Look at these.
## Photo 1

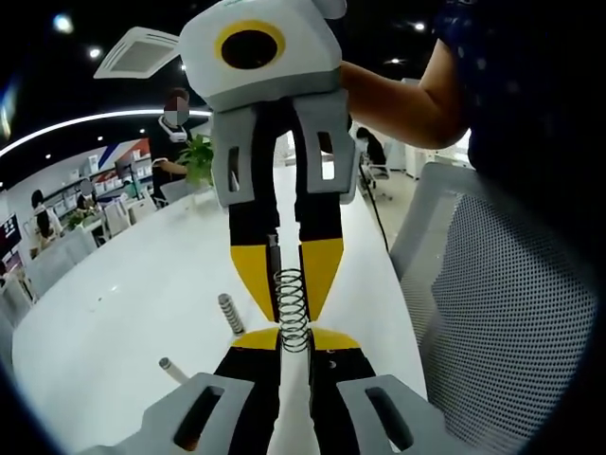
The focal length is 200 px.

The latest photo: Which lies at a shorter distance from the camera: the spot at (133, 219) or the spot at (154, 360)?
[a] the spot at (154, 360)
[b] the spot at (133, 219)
[a] the spot at (154, 360)
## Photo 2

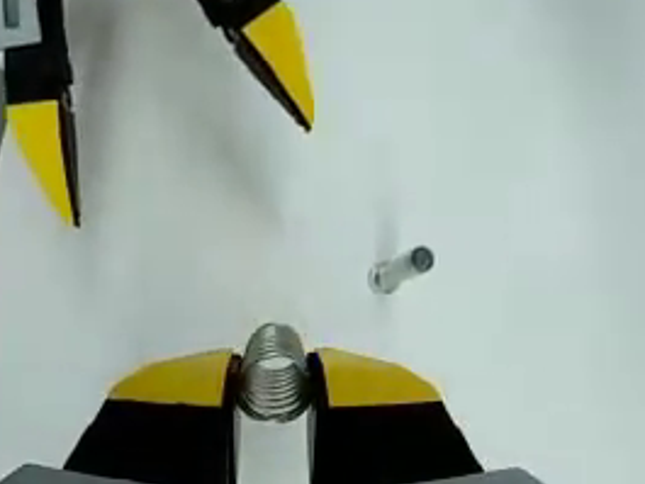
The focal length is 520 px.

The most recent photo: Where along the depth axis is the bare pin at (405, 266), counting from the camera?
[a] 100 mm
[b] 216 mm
[b] 216 mm
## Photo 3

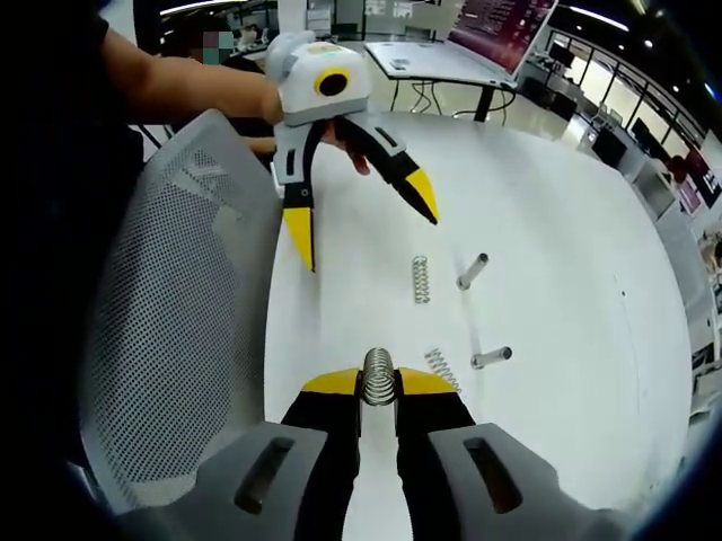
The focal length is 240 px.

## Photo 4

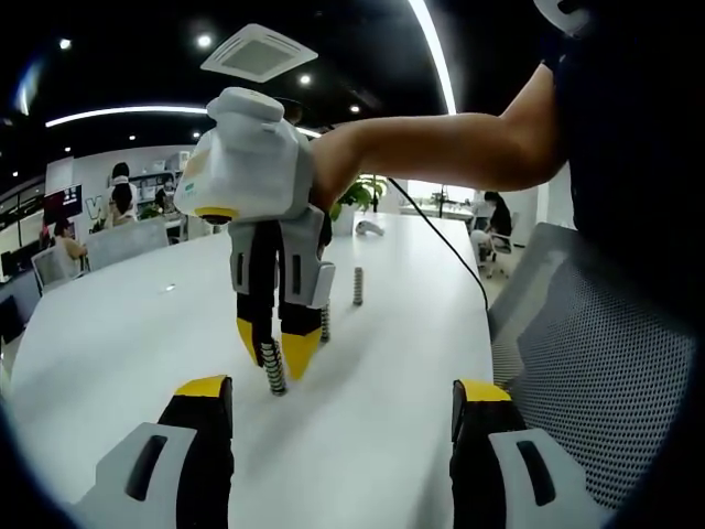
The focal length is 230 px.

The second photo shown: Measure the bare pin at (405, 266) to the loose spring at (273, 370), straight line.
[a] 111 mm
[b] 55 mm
[a] 111 mm
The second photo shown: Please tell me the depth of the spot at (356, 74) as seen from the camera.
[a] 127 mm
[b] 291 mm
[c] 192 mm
[b] 291 mm
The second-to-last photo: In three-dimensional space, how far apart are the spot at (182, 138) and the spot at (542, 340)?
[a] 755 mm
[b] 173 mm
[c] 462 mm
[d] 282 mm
[c] 462 mm
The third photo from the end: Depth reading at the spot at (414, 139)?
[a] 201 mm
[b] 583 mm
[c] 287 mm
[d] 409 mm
[c] 287 mm
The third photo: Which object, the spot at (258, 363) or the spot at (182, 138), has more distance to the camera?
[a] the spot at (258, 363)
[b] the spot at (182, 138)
[a] the spot at (258, 363)
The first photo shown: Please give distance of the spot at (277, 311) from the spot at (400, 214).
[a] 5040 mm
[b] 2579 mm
[b] 2579 mm
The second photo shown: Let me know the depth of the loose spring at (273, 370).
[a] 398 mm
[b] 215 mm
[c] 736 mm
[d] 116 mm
[d] 116 mm
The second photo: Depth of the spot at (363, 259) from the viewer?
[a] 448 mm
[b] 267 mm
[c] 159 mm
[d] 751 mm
[b] 267 mm
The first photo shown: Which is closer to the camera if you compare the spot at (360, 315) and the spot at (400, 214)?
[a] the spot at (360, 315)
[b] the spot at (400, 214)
[a] the spot at (360, 315)
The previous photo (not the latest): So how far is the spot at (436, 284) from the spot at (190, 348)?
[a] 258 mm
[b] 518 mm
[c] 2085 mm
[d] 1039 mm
[a] 258 mm
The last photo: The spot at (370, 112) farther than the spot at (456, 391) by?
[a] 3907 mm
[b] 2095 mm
[a] 3907 mm
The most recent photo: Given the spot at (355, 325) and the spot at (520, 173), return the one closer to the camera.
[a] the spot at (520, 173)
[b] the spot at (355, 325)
[a] the spot at (520, 173)
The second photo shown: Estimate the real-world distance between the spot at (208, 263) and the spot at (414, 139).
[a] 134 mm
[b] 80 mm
[a] 134 mm
